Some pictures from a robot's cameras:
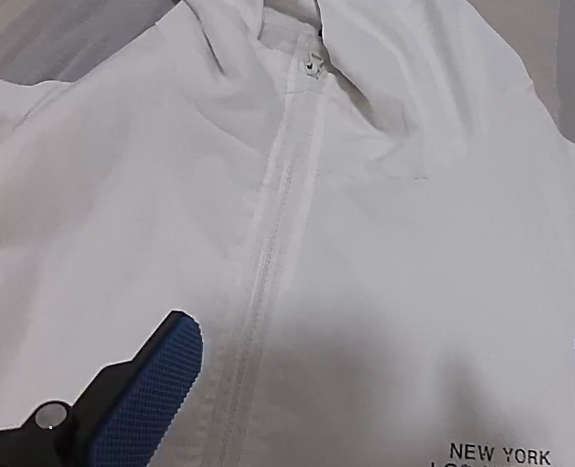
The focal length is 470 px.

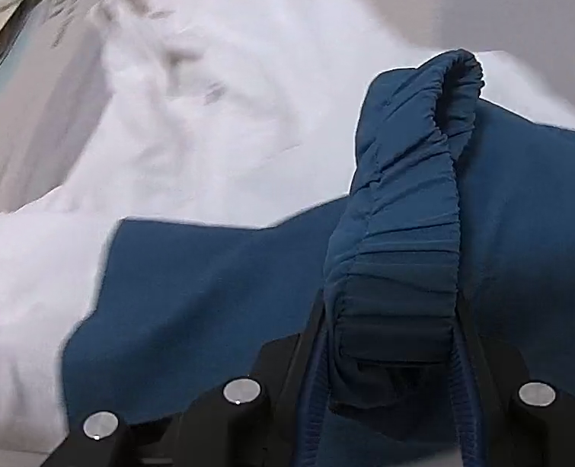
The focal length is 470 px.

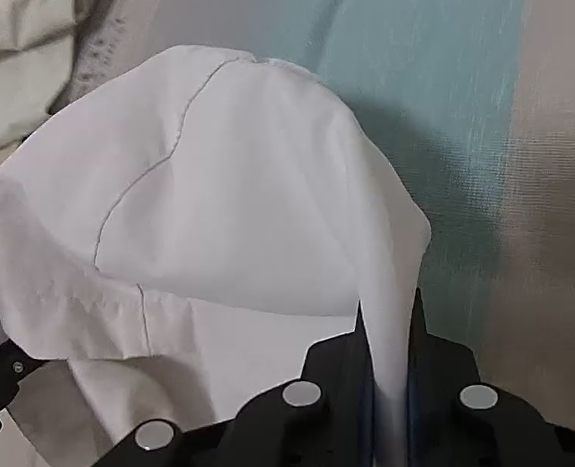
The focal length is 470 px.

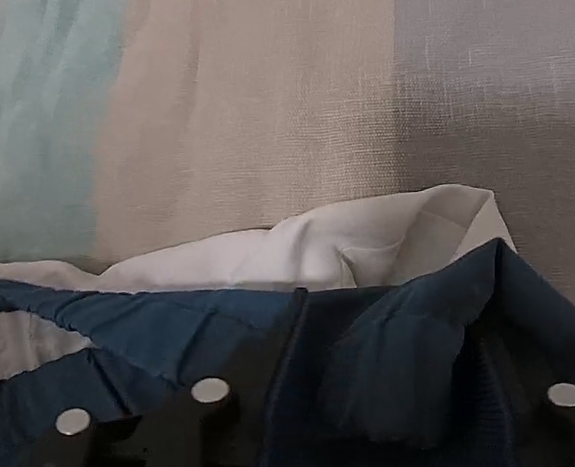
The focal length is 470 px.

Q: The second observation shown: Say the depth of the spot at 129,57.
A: The spot at 129,57 sits about 15.9 inches away.
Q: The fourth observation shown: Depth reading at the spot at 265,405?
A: 3.1 inches, roughly.
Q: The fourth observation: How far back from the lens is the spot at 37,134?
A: That's 9.6 inches.
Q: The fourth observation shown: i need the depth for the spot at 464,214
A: Depth: 5.6 inches.
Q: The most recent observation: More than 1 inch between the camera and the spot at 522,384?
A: yep
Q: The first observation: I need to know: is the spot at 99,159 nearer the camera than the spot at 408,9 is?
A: yep
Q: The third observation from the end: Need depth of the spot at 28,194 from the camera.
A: Somewhere near 17.0 inches.
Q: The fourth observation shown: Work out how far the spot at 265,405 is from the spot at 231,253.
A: I'd say 3.9 inches.
